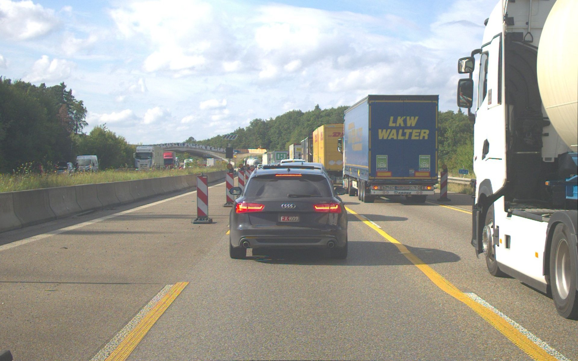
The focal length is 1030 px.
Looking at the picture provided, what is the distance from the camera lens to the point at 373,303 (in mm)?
11213

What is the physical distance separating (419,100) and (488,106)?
75.8 ft

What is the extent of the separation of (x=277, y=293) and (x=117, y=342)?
11.7 ft

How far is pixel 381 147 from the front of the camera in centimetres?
3724

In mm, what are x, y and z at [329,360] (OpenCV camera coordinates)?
(333, 1422, 8048)

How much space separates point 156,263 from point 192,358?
756cm

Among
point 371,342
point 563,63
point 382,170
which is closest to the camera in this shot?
point 371,342

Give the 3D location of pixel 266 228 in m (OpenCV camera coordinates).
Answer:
(-0.30, 0.76, 15.24)

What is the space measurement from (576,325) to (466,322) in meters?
1.04

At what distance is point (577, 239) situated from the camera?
32.6 ft

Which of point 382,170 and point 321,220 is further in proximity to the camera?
point 382,170

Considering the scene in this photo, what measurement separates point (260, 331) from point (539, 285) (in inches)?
147

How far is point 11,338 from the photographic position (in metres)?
8.96

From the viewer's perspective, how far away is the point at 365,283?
13277 millimetres

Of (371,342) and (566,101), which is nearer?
(371,342)

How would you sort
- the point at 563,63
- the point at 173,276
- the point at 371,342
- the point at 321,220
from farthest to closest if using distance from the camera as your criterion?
1. the point at 321,220
2. the point at 173,276
3. the point at 563,63
4. the point at 371,342

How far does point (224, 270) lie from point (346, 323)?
5362 mm

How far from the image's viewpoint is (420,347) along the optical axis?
863 centimetres

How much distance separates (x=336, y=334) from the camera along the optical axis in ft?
30.2

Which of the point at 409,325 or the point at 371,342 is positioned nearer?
the point at 371,342

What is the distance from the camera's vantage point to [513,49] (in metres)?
12.9

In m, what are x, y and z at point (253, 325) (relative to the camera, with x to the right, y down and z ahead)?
(-0.32, 1.39, 9.73)

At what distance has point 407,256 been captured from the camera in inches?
665
